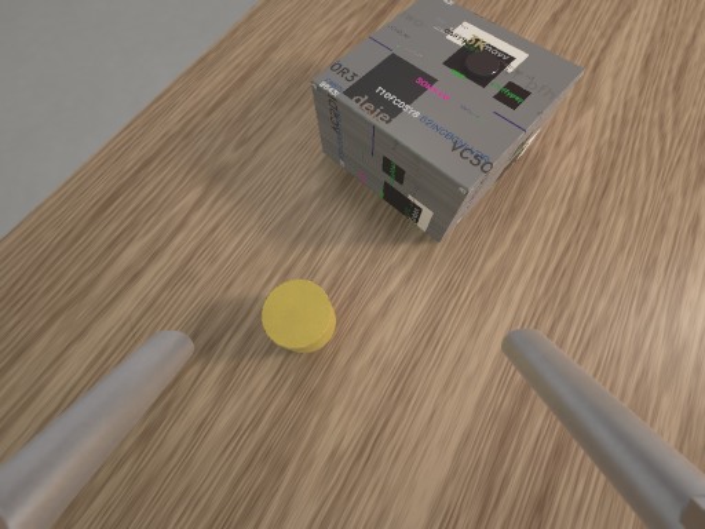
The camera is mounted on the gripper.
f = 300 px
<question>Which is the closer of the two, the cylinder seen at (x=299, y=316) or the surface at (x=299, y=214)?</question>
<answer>cylinder seen at (x=299, y=316)</answer>
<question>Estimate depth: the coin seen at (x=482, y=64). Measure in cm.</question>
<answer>17.6</answer>
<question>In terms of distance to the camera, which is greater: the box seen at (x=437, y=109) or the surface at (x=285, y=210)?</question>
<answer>surface at (x=285, y=210)</answer>
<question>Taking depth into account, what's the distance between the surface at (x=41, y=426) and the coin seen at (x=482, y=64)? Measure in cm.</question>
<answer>33.6</answer>
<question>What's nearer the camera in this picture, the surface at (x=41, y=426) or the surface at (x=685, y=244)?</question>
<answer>surface at (x=41, y=426)</answer>
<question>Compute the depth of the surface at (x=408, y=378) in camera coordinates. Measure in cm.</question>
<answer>17.8</answer>
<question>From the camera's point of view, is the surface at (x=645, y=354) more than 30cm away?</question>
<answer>No.</answer>
